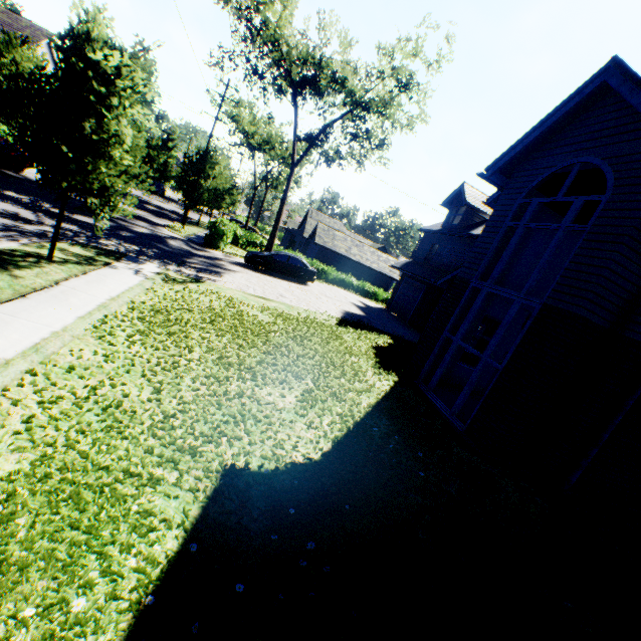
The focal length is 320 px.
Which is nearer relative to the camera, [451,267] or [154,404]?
[154,404]

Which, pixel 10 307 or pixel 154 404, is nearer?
pixel 154 404

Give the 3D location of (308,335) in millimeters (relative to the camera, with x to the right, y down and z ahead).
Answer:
(-429, 543, 11851)

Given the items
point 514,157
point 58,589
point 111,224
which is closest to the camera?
point 58,589

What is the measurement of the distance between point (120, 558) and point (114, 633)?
64cm

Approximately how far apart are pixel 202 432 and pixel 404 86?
92.4 ft

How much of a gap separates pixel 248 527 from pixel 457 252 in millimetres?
20669

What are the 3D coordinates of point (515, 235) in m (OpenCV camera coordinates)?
(5.20, -2.26, 8.56)

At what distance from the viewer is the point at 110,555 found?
3.17 metres

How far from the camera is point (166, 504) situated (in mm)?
3946

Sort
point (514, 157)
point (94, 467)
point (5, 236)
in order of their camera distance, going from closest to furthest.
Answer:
point (94, 467)
point (514, 157)
point (5, 236)

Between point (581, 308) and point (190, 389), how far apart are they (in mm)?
7940

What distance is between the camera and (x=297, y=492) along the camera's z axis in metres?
4.71

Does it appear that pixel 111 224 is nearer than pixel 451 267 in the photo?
Yes

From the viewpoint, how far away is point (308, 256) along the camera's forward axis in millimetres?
39410

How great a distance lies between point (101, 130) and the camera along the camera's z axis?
843 centimetres

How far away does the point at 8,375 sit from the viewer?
15.7 ft

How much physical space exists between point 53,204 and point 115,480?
17.7 m

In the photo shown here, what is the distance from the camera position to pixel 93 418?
480 cm

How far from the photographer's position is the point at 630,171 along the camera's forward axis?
642 cm

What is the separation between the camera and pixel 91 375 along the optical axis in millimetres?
5635

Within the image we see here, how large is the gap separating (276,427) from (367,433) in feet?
6.37

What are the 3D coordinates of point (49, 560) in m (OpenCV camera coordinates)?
(-2.48, 2.19, 2.94)
